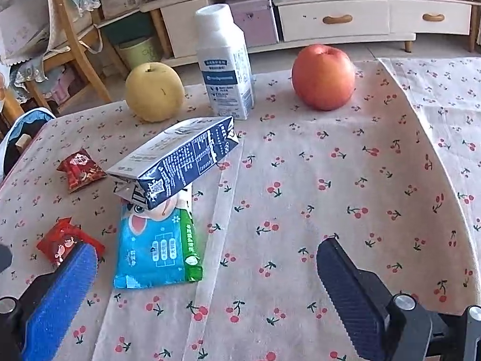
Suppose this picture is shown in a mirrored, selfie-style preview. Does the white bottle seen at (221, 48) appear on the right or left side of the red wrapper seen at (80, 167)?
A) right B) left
B
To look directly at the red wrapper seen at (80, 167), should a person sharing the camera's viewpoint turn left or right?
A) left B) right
A
